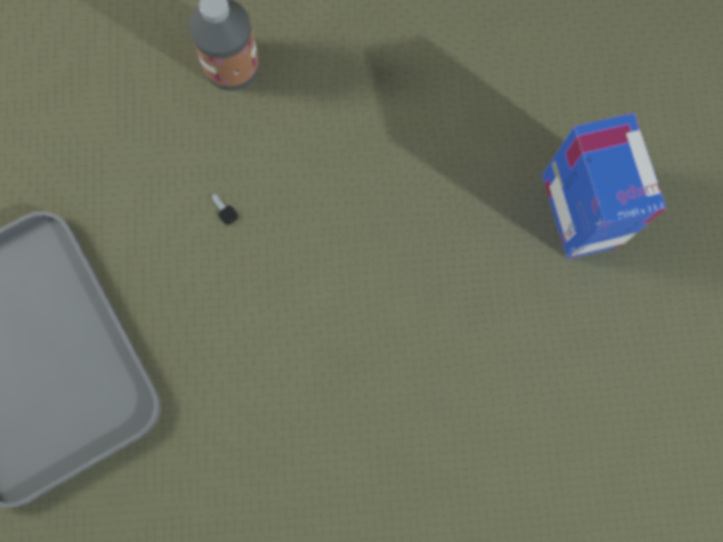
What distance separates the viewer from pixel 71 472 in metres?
1.049

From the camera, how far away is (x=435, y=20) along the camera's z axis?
117.9 centimetres

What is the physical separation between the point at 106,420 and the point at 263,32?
49.9 cm

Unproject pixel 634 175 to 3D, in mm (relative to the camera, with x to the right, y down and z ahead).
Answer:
(279, -98, 962)

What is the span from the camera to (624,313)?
1.107m

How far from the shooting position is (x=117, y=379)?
1084 mm

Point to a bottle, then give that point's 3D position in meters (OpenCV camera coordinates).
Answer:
(225,42), at (-0.150, -0.252, 1.041)

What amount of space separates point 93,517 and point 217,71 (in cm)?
51.6

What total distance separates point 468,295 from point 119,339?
403 millimetres

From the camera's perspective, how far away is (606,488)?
1.068m

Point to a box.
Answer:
[601, 186]

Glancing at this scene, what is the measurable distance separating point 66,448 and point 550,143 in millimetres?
661

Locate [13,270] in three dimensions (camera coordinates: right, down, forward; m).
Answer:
(-0.400, -0.002, 1.108)

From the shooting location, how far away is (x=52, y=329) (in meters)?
1.095

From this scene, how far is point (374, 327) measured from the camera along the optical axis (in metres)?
1.101

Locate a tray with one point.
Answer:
(26,358)

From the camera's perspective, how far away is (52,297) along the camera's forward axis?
1.102 metres
